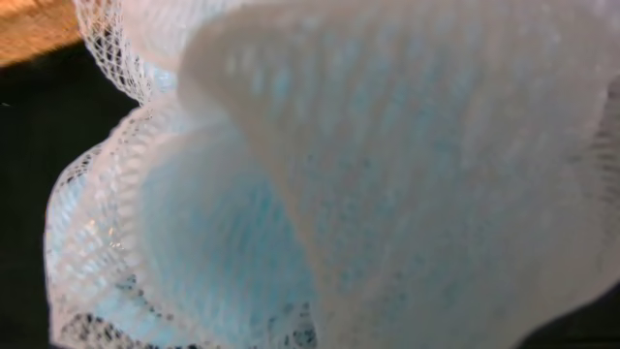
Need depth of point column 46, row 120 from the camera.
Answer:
217 mm
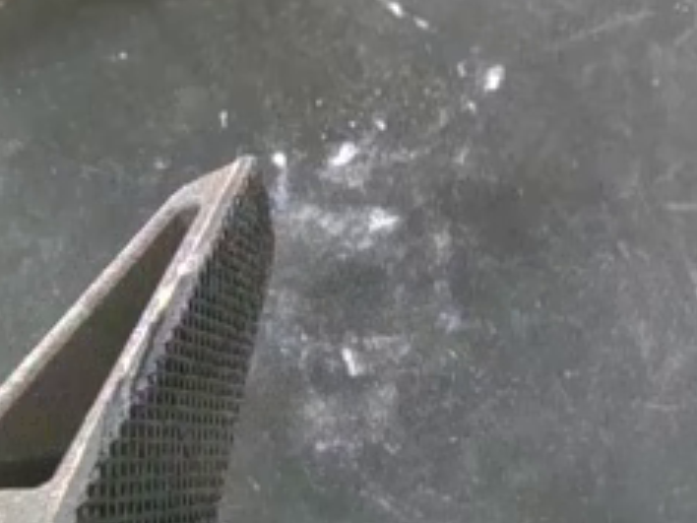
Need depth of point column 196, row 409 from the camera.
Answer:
106 mm
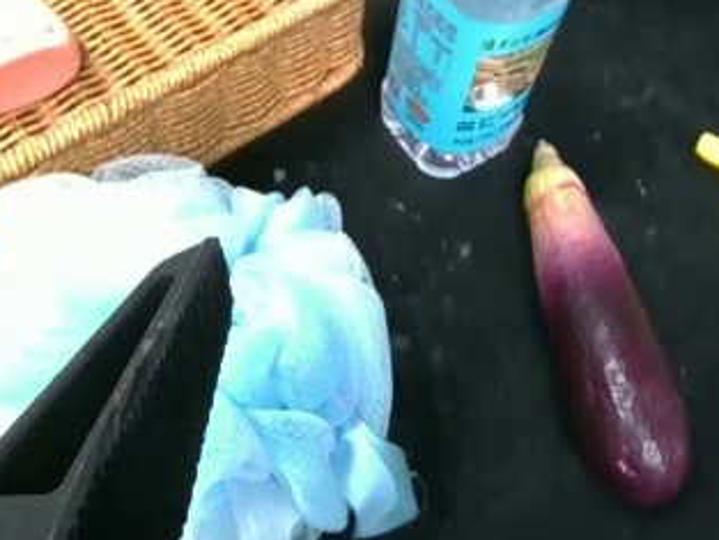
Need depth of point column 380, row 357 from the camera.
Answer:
228 mm
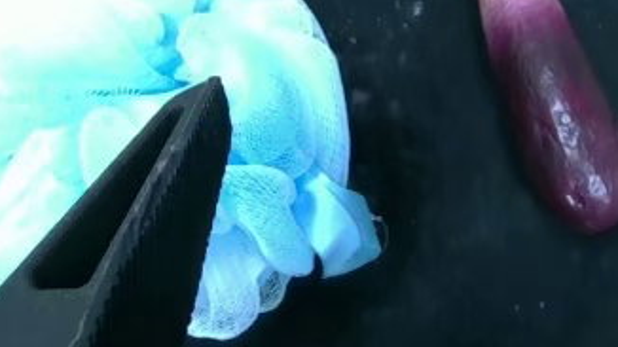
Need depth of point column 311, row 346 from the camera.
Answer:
251 mm
